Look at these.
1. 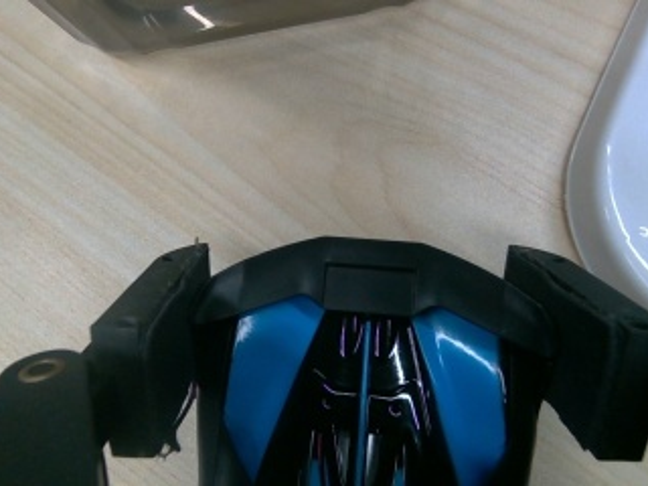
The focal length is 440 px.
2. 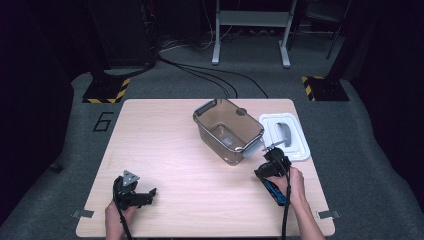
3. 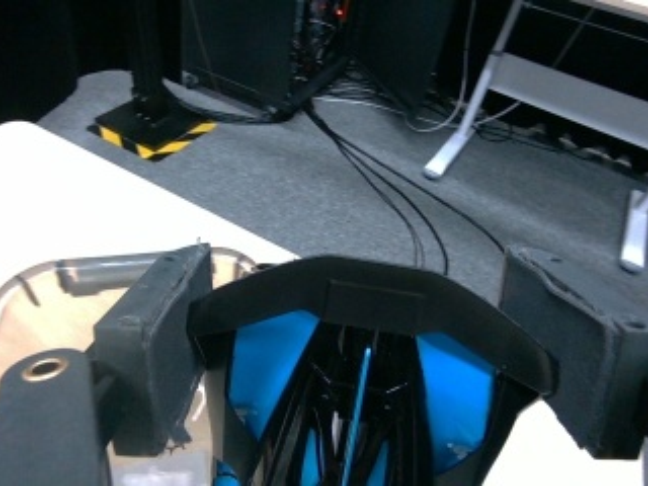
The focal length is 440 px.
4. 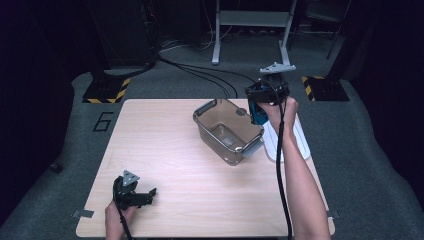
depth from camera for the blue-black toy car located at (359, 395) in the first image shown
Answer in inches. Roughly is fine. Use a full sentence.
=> Looking through the camera, the blue-black toy car located at (359, 395) in the first image shown is about 3 inches away.
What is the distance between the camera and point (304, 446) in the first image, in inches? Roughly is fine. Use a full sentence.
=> The camera depth at point (304, 446) in the first image is 3 inches.
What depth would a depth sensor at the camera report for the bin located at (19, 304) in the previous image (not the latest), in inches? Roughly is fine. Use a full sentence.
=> The distance between the lens and the bin located at (19, 304) in the previous image (not the latest) is 10 inches.
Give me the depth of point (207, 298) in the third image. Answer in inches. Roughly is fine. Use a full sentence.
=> Along the camera's viewing axis, point (207, 298) in the third image is 3 inches out.
